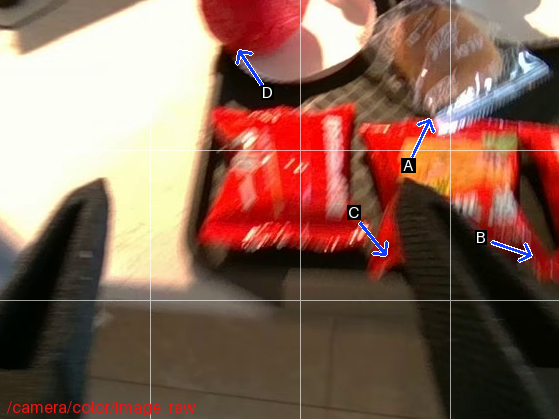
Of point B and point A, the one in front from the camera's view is point B.
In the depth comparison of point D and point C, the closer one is point C.
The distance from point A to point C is 10.0cm.
